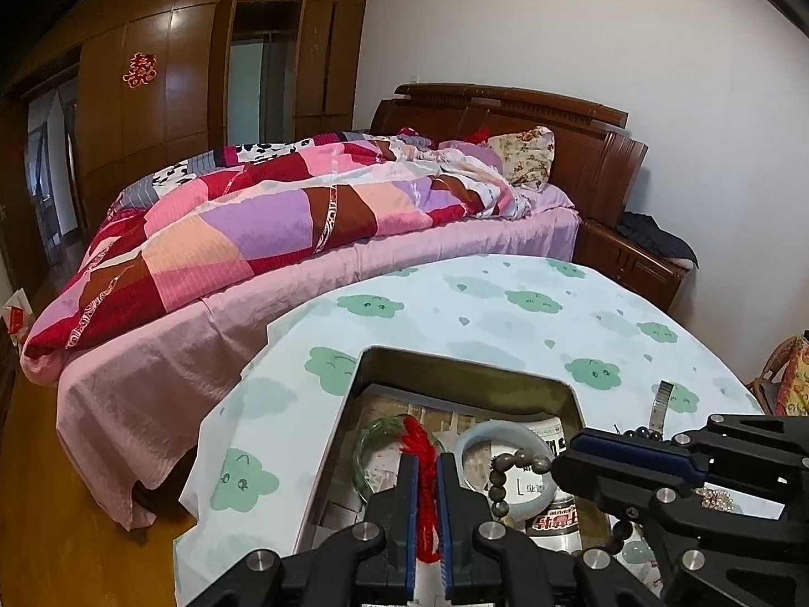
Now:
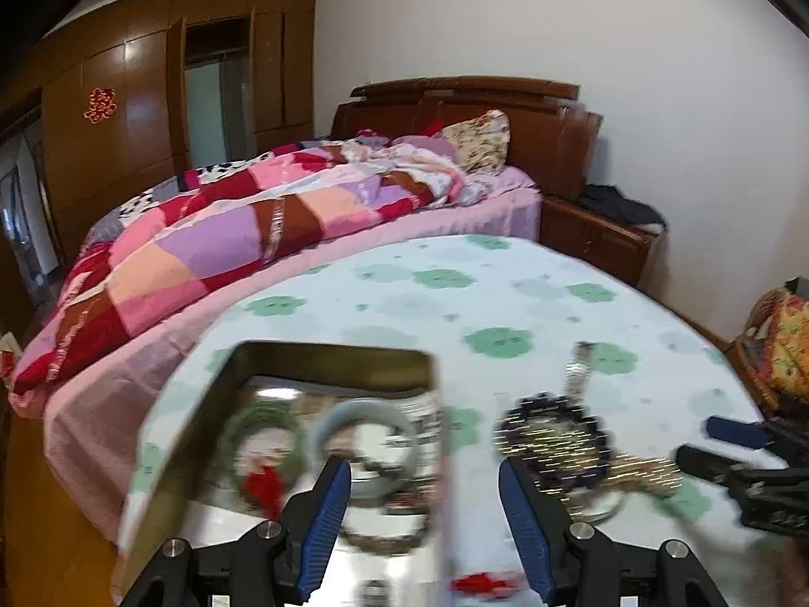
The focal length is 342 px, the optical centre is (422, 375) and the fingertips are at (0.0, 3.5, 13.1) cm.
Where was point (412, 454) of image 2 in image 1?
[551, 479]
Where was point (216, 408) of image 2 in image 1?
[345, 418]
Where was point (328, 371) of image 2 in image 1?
[450, 386]
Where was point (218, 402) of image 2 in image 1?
[347, 412]
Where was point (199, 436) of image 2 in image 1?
[334, 450]
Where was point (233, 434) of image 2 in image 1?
[361, 449]
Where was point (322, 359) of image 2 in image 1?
[443, 373]
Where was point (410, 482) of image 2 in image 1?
[551, 505]
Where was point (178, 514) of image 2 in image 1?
[305, 542]
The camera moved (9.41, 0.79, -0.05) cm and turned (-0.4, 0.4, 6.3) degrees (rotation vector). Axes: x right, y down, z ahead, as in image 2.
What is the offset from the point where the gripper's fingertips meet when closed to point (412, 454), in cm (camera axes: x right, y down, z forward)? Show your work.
In image 1: (551, 479)
Lens distortion: too large to triangulate
Depth by eye ~ 20.1 cm
Right of the camera ~ -0.6 cm
Down from the camera ~ 4.8 cm
From the fingertips = (right, down, depth) - fingertips = (-0.6, 4.8, 20.1) - (0.0, 3.5, 13.1) = (-0.6, 1.3, 7.0) cm
Would closing now pinch that exact spot? no
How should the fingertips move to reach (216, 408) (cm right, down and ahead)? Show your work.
In image 1: (345, 418)
Lens distortion: too large to triangulate
Depth by eye ~ 19.8 cm
Right of the camera ~ -13.8 cm
Down from the camera ~ 2.2 cm
From the fingertips = (right, down, depth) - fingertips = (-13.8, 2.2, 19.8) - (0.0, 3.5, 13.1) = (-13.8, -1.3, 6.7) cm
Would closing now pinch that exact spot? no
